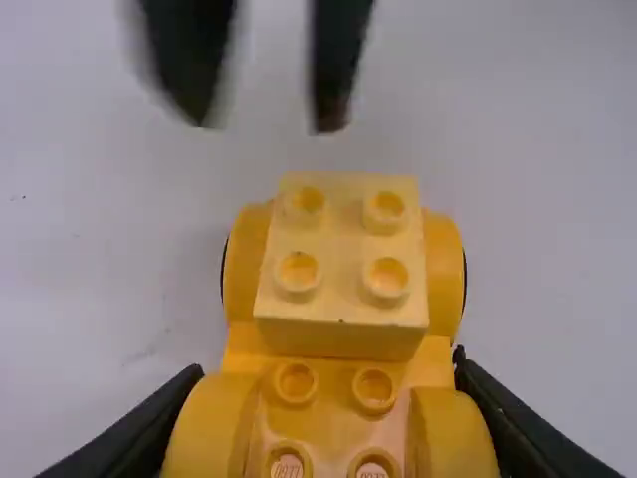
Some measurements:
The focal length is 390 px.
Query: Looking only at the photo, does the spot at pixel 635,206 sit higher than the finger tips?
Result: Yes.
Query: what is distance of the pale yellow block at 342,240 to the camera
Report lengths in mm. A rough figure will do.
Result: 79 millimeters.
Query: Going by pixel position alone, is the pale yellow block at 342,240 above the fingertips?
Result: Yes.
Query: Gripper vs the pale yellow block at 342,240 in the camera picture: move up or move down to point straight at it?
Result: Up.
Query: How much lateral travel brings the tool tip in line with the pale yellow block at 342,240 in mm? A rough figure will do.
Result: Right by 3 millimeters.
